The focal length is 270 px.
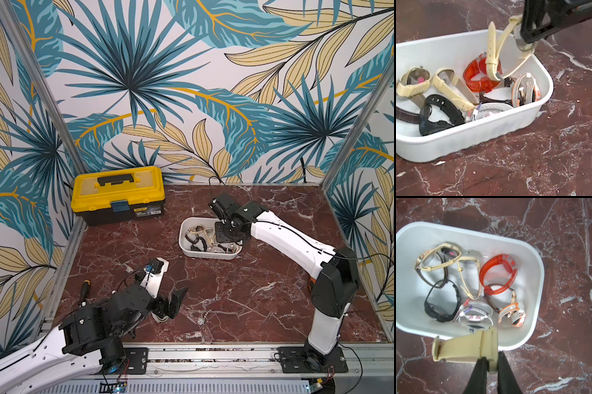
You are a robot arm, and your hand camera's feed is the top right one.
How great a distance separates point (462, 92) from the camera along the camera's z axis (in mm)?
430

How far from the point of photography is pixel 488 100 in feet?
1.358

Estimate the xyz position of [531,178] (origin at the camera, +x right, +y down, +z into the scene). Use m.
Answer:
(0.052, 0.106, 0.355)

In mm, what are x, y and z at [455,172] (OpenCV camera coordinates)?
(-50, 94, 346)

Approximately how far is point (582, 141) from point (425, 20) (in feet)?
1.228

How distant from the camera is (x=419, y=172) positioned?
338 mm

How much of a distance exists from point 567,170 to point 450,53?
248 millimetres

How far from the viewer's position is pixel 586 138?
419 millimetres

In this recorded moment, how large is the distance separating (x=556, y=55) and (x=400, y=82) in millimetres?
317

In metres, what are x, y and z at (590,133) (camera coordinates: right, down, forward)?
(0.160, 0.057, 0.427)

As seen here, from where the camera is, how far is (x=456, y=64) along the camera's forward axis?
0.458 m

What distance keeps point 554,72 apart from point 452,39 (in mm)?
203

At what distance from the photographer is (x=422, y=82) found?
1.306 feet

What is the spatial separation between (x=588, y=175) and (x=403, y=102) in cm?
28.3

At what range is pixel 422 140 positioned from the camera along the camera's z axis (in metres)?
0.294

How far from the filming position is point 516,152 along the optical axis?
0.382 metres

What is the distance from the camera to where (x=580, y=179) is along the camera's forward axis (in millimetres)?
365
